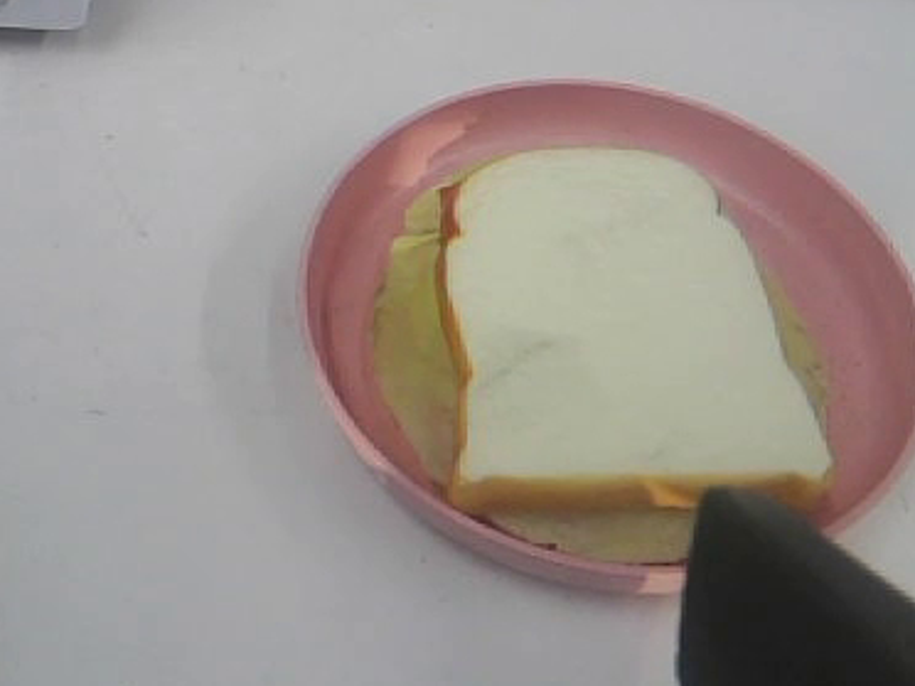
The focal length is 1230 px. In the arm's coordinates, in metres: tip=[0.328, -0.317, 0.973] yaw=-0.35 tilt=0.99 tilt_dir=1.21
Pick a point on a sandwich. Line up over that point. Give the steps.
Sandwich: at (618, 345)
Going straight down, the gripper lands: below the picture
Gap right in the picture ≈ 0.096 m
Gap up in the picture ≈ 0.154 m
Picture right, in the arm's axes = (cos(yaw), sin(yaw)) = (cos(-0.35), sin(-0.35)) = (0.939, -0.343)
Picture up, in the arm's axes = (-sin(yaw), cos(yaw)) = (0.343, 0.939)
Move = gap right × picture right + gap up × picture up = 0.096 × (0.939, -0.343) + 0.154 × (0.343, 0.939) = (0.143, 0.112) m
Target = tip + move = (0.328, -0.317) + (0.143, 0.112) = (0.471, -0.205) m
Distance to move = √(0.143² + 0.112²) = 0.182 m
Already lined up (within 0.02 m)? 0.182 ≥ 0.02, so no
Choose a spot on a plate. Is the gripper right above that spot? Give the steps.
Plate: at (348, 244)
Going straight down, the gripper lands: below the picture
Gap right in the picture ≈ 0.015 m
Gap up in the picture ≈ 0.222 m
Picture right, in the arm's axes = (cos(yaw), sin(yaw)) = (cos(-0.35), sin(-0.35)) = (0.939, -0.343)
Picture up, in the arm's axes = (-sin(yaw), cos(yaw)) = (0.343, 0.939)
Move = gap right × picture right + gap up × picture up = 0.015 × (0.939, -0.343) + 0.222 × (0.343, 0.939) = (0.090, 0.203) m
Target = tip + move = (0.328, -0.317) + (0.090, 0.203) = (0.418, -0.114) m
Distance to move = √(0.090² + 0.203²) = 0.222 m
Lined up (within 0.02 m)? 0.222 ≥ 0.02, so no
